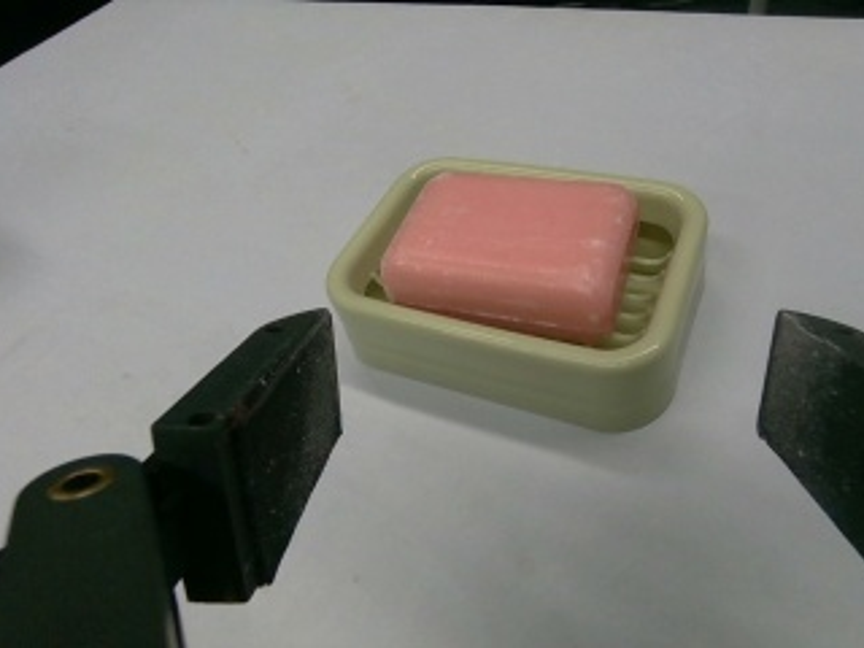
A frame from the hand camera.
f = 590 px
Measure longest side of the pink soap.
Around 7.4cm
